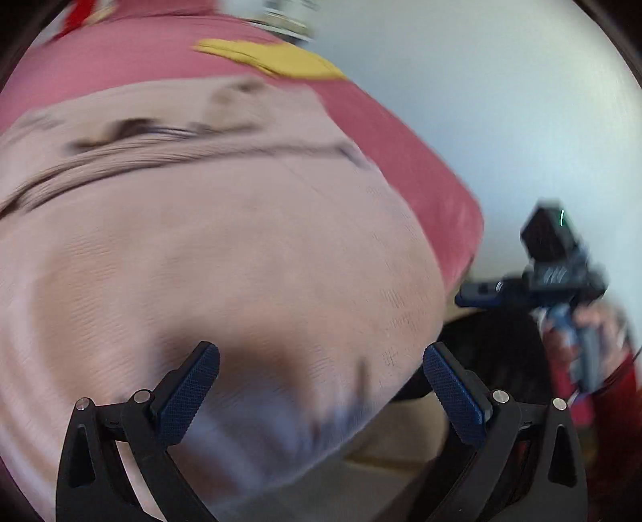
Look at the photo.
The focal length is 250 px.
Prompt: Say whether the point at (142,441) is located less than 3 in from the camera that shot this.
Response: yes

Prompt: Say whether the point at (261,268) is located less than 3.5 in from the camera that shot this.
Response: no

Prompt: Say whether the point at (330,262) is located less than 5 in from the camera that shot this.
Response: no

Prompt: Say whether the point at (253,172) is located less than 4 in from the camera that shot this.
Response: no

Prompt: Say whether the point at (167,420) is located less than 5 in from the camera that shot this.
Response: yes

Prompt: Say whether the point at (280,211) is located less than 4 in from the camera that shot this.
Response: no

